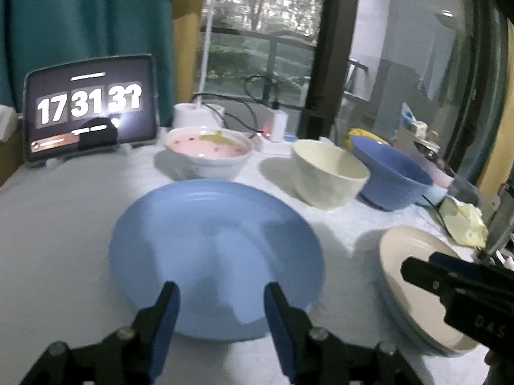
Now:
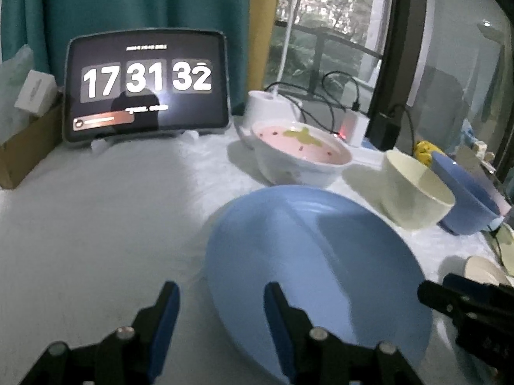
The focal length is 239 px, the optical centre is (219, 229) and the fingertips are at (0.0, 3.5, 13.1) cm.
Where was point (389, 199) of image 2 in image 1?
[300, 183]
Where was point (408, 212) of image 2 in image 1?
[318, 193]
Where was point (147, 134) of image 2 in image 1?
[90, 151]
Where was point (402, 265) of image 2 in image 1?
[301, 238]
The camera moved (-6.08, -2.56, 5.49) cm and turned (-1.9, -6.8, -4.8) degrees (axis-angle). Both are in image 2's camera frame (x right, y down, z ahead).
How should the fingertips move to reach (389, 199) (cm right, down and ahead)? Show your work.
In image 1: (300, 183)
Lens distortion: too large to triangulate
Estimated depth ≈ 23.6 cm
Right of the camera ≈ 20.9 cm
Down from the camera ≈ -3.7 cm
From the fingertips = (right, down, depth) - fingertips = (20.9, -3.7, 23.6) - (0.0, 3.5, 13.1) = (20.9, -7.2, 10.5) cm
Between the fingers? no
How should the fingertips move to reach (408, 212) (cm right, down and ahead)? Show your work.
In image 1: (318, 193)
Lens distortion: too large to triangulate
Estimated depth ≈ 21.5 cm
Right of the camera ≈ 22.3 cm
Down from the camera ≈ -2.0 cm
From the fingertips = (right, down, depth) - fingertips = (22.3, -2.0, 21.5) - (0.0, 3.5, 13.1) = (22.3, -5.5, 8.4) cm
Between the fingers? no
